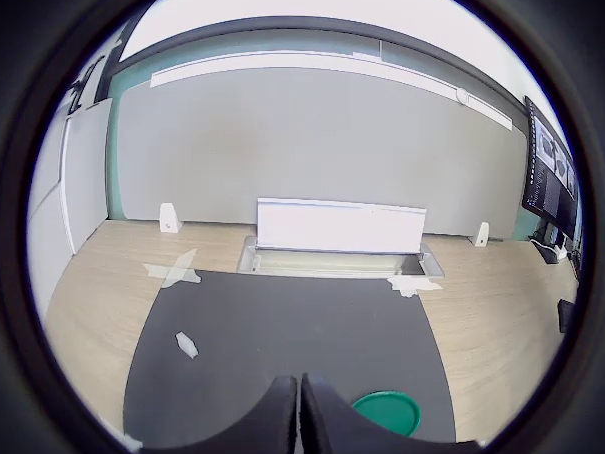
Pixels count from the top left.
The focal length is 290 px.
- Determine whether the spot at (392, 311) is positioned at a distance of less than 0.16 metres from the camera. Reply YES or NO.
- NO.
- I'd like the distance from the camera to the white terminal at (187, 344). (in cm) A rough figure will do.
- 27 centimetres, roughly.
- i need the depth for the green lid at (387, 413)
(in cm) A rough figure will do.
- 21 centimetres.
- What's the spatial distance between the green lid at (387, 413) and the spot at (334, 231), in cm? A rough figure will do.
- roughly 35 centimetres
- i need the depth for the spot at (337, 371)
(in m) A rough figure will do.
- That's 0.27 metres.
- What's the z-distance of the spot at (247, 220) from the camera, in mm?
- I'd estimate 522 millimetres.
